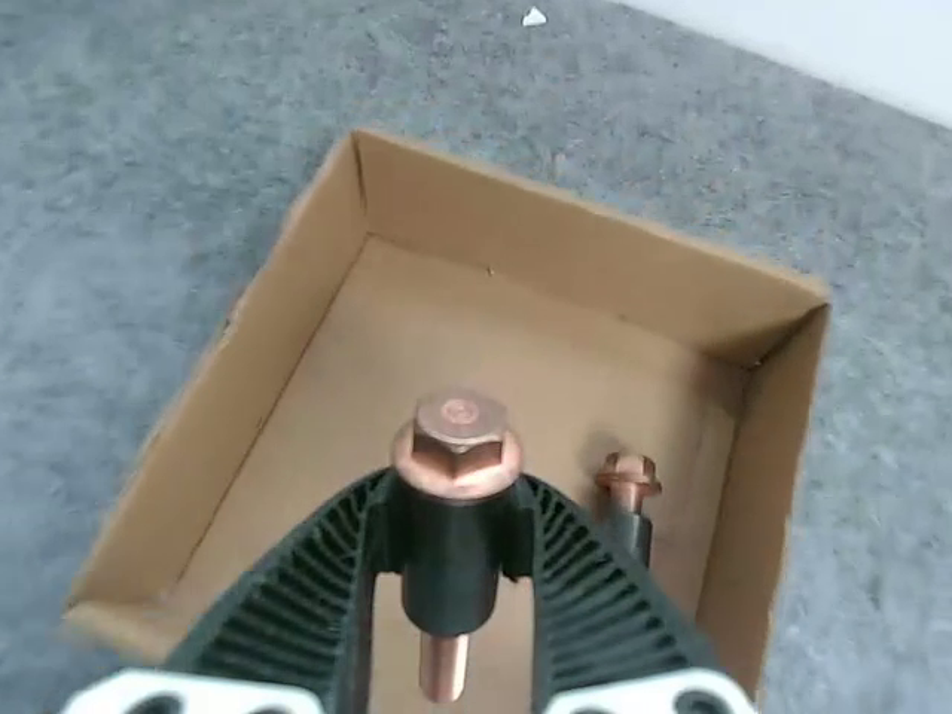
> Would a ruler show the copper bolt at pixel (629, 479) as wider than 0.007 meters? Yes or no?
yes
> Distance from camera: which is greater, the cardboard box or the copper bolt at pixel (629, 479)?
cardboard box
